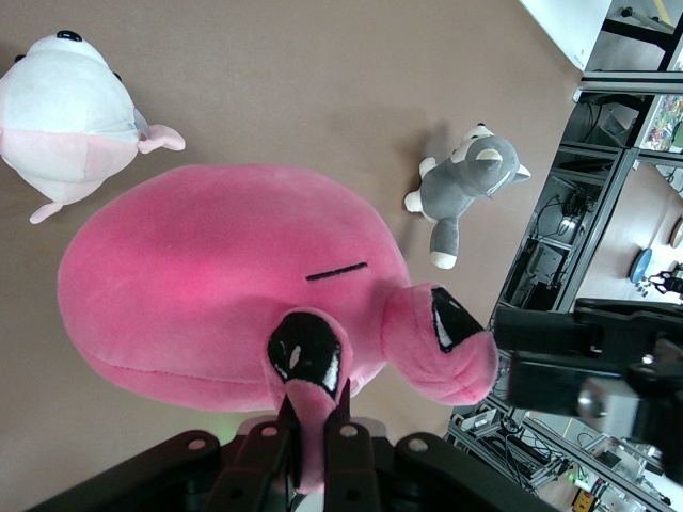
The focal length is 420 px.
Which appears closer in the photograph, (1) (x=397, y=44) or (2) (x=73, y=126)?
(2) (x=73, y=126)

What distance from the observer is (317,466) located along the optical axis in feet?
0.412

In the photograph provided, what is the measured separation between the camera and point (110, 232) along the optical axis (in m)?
0.175

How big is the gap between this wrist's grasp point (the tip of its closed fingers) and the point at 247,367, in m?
0.036

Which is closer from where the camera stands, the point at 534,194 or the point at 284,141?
the point at 284,141

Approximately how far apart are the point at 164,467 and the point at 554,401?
0.572ft

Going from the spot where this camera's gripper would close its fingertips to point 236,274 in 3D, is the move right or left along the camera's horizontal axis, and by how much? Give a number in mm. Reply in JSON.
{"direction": "left", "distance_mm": 34}

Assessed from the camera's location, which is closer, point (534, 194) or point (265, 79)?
point (265, 79)

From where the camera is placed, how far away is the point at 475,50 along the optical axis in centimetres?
79.5

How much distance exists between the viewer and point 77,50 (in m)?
0.307

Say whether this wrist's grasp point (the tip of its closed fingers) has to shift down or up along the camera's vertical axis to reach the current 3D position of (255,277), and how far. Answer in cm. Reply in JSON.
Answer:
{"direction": "up", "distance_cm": 5.5}

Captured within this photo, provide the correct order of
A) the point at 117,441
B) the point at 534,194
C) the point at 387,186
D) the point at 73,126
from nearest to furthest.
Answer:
the point at 73,126 < the point at 117,441 < the point at 387,186 < the point at 534,194

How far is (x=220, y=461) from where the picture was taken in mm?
110

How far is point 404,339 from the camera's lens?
0.574 ft

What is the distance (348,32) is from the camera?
605mm

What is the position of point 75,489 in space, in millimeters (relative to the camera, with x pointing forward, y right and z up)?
(94, -62, -52)

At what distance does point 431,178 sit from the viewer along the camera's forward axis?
2.552ft

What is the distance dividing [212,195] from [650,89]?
4.019 feet

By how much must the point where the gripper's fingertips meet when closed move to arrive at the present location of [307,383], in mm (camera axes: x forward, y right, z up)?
(-29, -2, 22)

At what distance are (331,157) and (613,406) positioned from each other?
55.4cm

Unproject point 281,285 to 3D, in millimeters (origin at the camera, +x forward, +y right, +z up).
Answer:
(173, -27, -10)

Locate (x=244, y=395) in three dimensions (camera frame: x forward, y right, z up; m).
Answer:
(0.172, -0.042, -0.056)

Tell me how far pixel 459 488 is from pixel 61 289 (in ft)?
0.560

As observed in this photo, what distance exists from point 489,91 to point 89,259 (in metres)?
0.880

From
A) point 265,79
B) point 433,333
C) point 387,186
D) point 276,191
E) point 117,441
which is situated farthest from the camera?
point 387,186

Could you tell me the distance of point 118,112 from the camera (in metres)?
0.321

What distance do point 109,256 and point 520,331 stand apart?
0.207 metres
